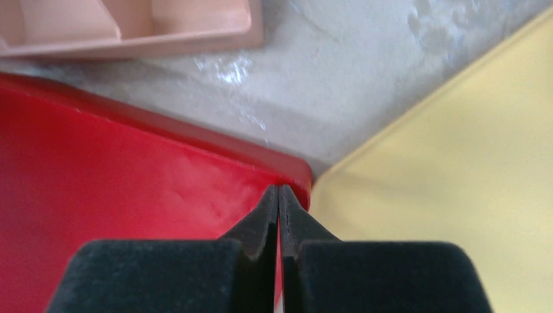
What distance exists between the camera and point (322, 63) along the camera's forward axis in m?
0.20

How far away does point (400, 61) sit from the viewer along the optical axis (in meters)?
0.19

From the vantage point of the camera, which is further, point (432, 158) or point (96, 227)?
point (432, 158)

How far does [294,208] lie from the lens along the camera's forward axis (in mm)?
107

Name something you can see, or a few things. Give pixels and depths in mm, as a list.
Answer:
- yellow tray (456, 163): 199 mm

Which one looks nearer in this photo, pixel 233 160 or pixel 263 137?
pixel 233 160

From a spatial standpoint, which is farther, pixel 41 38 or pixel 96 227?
pixel 41 38

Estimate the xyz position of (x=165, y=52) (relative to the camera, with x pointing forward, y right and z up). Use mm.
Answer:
(200, -82, 77)

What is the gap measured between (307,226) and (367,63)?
148 mm

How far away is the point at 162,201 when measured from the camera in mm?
162

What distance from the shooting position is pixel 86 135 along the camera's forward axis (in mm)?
159

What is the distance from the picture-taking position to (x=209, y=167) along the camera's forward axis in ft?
0.51

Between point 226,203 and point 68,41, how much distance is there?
0.16m

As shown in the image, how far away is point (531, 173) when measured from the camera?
0.638 feet

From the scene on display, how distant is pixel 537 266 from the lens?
0.673ft

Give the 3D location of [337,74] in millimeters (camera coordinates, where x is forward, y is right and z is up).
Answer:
(200, 39, 61)

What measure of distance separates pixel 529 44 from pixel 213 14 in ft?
0.69

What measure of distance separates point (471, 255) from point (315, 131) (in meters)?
0.15
